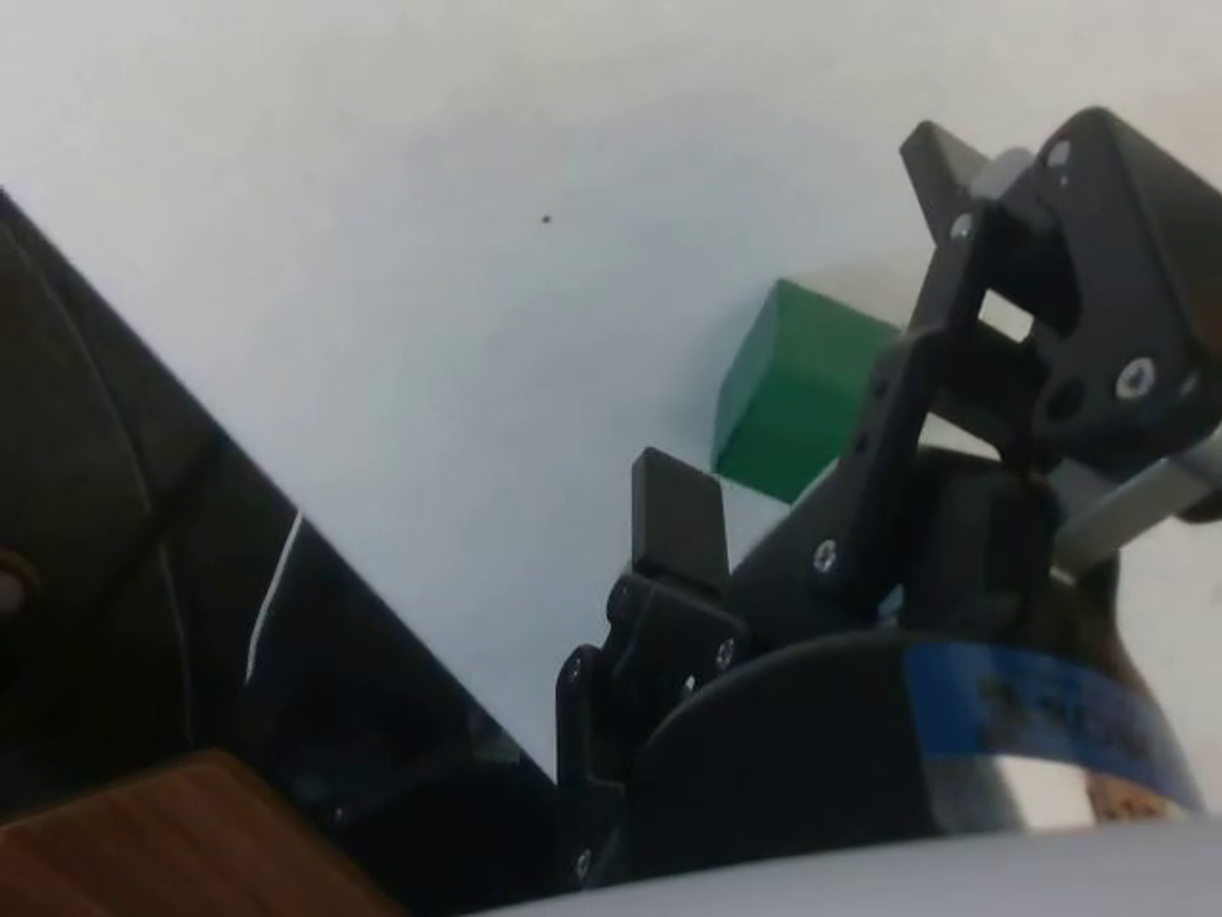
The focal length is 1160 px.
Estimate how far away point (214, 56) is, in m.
0.361
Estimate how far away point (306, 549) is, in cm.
113.7
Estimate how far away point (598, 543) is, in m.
0.462
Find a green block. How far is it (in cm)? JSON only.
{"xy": [802, 392], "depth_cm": 34.3}
